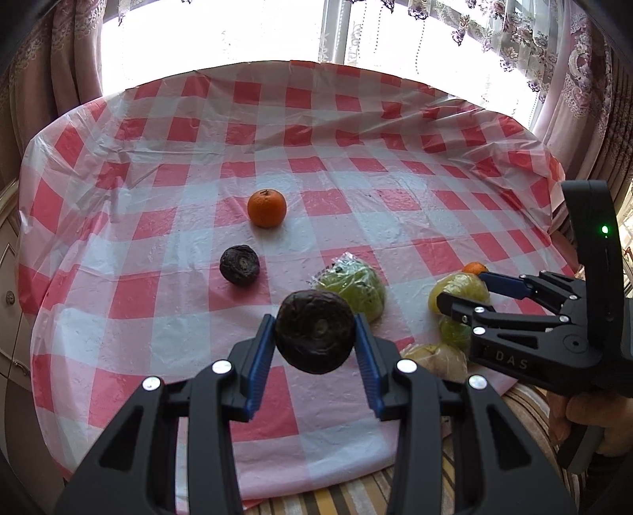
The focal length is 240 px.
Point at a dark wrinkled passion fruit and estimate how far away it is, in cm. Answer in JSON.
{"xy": [314, 332], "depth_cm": 10.5}
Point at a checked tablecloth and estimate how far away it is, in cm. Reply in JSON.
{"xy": [166, 293], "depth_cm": 20.1}
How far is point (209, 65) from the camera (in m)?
0.39
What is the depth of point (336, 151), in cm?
43.0
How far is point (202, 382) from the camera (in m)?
0.07
